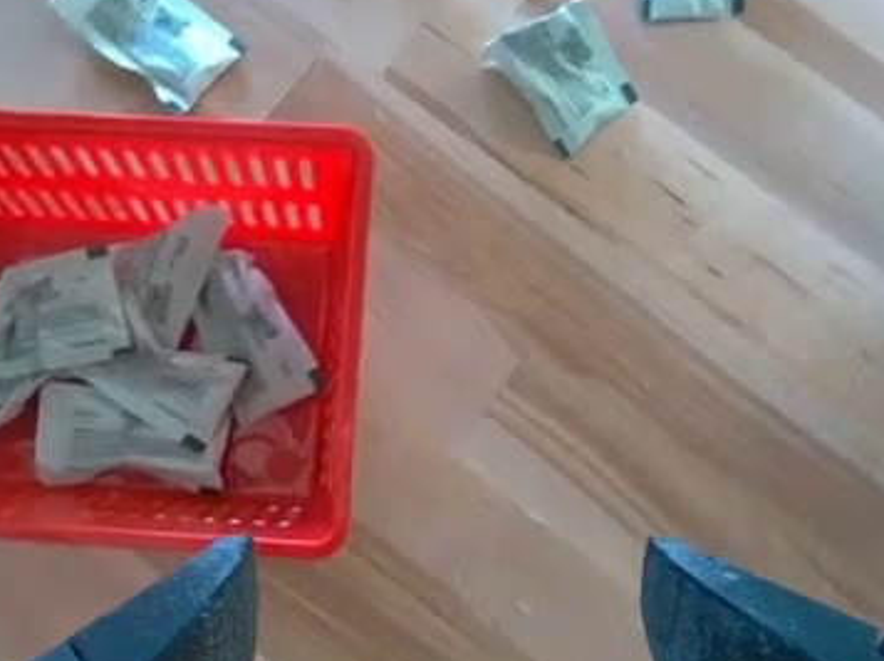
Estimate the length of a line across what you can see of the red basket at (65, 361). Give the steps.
Physical size: about 11.5 cm
Edges: (54, 541), (82, 116)
Size in pixels = sqrt((82 - 54)^2 + (541 - 116)^2) = 426 px
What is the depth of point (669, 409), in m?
0.263
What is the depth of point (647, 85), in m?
0.273
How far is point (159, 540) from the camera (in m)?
0.206
